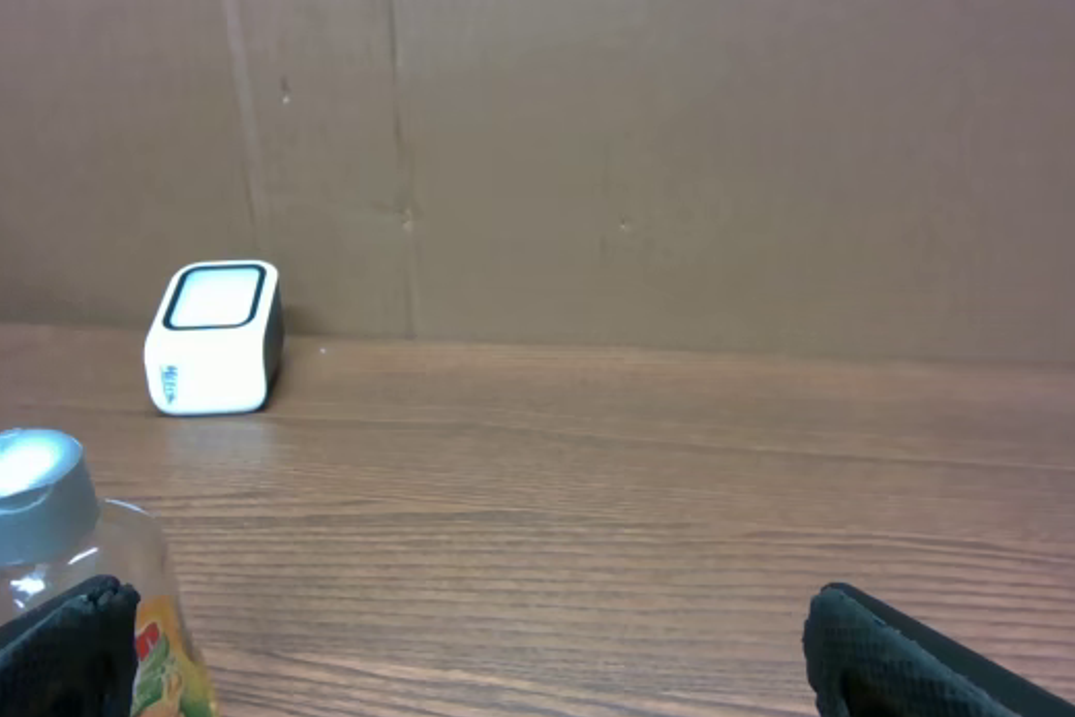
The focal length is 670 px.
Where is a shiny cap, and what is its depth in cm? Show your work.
Location: (21, 494)
Endpoints: (1, 435), (43, 560)
Size in the image = √((43 − 1)² + (560 − 435)²) = 132 px
Actual size ≈ 3.6 cm
Depth = focal length × actual size ÷ size in the image = 670 × 3.6 ÷ 132 = 18.3 cm
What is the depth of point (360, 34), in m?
0.55
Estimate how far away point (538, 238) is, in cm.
59.9
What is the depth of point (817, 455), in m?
0.46
